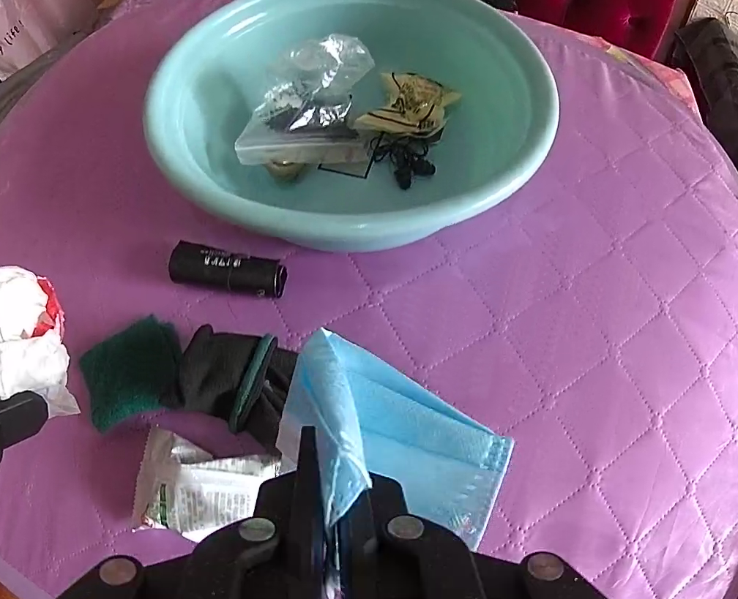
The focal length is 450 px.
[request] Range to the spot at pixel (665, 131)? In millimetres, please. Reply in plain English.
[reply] The spot at pixel (665, 131) is at a depth of 356 mm.
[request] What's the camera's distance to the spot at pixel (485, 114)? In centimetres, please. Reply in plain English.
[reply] In camera coordinates, the spot at pixel (485, 114) has a depth of 31.9 cm.
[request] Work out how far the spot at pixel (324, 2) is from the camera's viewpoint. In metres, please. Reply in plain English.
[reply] From the lens, the spot at pixel (324, 2) is about 0.324 m away.
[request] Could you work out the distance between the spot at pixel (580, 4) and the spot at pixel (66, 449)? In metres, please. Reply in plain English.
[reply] The spot at pixel (66, 449) lies at a distance from the spot at pixel (580, 4) of about 1.290 m.
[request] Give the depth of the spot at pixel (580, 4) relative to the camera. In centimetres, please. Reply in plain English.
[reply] Seen from the camera, the spot at pixel (580, 4) lies at a depth of 86.1 cm.
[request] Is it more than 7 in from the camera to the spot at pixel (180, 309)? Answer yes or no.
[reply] yes
